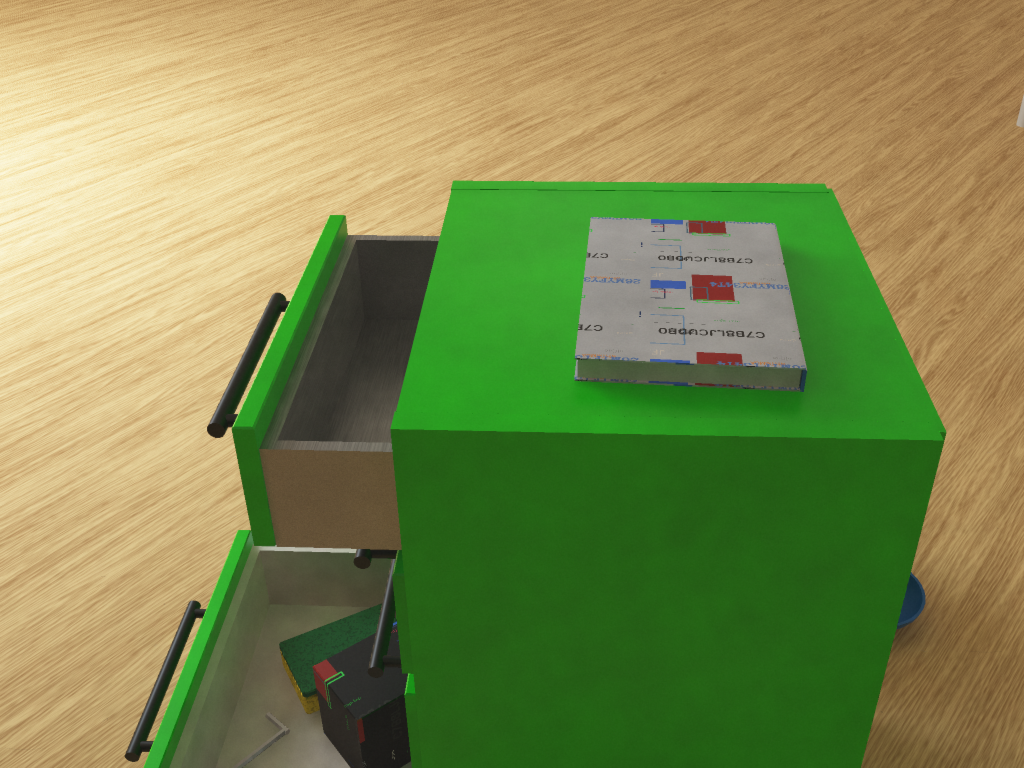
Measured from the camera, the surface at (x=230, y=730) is 0.876 m away.
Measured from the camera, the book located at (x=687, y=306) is 0.602 m away.
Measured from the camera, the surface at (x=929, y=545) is 1.220 m away.
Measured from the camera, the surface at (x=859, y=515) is 0.546 m away.
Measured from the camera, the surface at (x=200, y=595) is 1.171 m away.
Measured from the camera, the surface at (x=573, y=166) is 2.151 m away.
